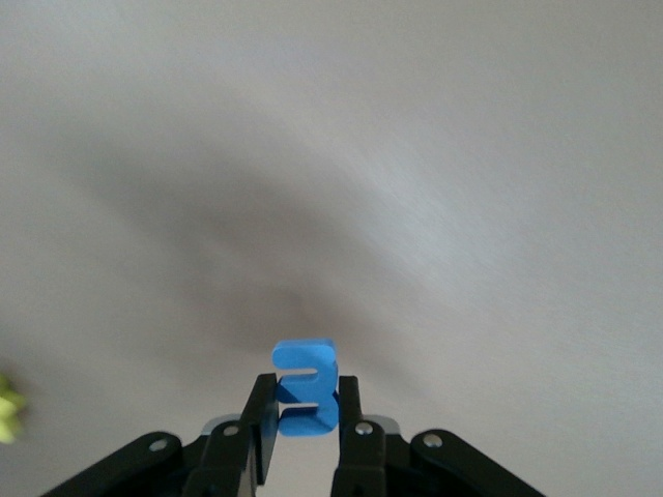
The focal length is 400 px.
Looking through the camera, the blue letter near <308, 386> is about 143 mm away.
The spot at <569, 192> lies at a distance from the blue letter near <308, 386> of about 158 mm.
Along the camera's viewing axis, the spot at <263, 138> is 195 mm out.
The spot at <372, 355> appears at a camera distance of 207 mm.
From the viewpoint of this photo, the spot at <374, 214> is 199 mm away.
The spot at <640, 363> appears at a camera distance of 208 mm.
